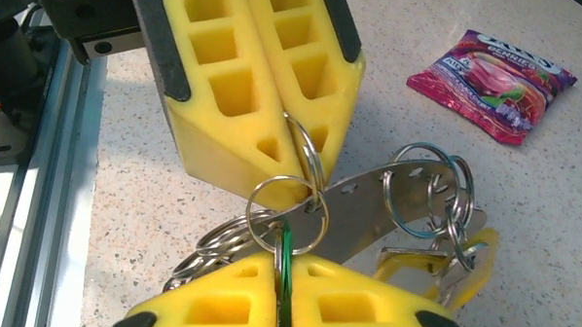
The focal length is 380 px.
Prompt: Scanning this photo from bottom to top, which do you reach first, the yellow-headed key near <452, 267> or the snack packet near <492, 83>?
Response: the yellow-headed key

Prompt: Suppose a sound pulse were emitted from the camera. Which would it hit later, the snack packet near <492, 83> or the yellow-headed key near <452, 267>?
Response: the snack packet

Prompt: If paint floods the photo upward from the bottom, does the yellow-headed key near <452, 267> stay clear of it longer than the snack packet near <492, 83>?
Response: no

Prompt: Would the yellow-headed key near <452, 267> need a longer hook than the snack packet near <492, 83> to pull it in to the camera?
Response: no

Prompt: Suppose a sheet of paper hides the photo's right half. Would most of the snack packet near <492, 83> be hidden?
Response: yes

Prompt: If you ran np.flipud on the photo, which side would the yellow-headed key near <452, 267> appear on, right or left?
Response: right

